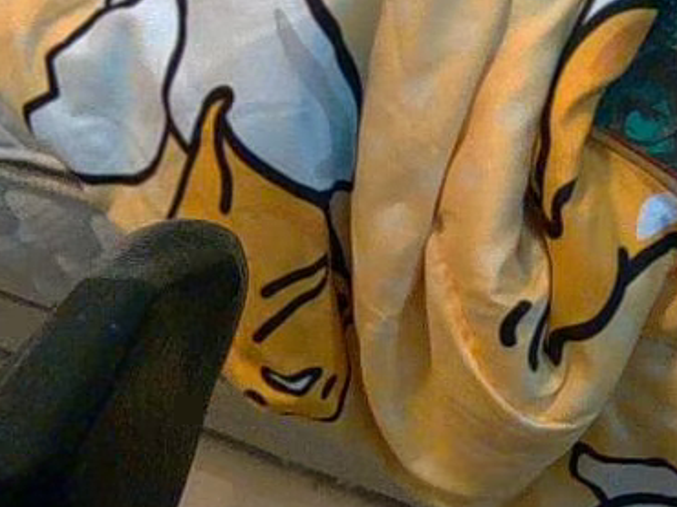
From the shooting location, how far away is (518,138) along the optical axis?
247 mm

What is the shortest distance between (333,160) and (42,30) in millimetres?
173

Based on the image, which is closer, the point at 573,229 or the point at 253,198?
the point at 573,229

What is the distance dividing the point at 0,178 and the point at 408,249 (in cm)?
29.9

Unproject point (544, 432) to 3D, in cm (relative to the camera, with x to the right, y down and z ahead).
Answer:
(7.5, 6.5, 26.9)

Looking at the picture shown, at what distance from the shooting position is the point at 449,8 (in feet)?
0.839

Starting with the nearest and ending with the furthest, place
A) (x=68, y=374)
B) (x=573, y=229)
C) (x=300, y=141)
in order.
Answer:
1. (x=68, y=374)
2. (x=573, y=229)
3. (x=300, y=141)

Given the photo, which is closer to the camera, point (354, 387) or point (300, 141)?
point (300, 141)

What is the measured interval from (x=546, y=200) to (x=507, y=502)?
7.45 inches

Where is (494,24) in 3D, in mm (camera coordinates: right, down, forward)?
(55, -81, 252)

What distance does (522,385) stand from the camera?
0.848ft

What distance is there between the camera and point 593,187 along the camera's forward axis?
0.810ft

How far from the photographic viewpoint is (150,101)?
1.084ft

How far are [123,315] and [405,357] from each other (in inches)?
9.71

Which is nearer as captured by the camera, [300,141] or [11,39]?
[300,141]

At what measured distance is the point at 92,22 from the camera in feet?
1.162

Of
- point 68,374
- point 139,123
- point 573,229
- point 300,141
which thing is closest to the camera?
point 68,374

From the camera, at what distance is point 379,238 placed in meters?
0.294

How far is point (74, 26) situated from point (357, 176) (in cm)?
16.8

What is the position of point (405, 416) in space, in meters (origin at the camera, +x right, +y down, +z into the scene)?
(0.029, 0.070, 0.329)

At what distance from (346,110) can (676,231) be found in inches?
5.14

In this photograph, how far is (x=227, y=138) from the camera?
299 mm

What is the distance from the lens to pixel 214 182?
0.308 m
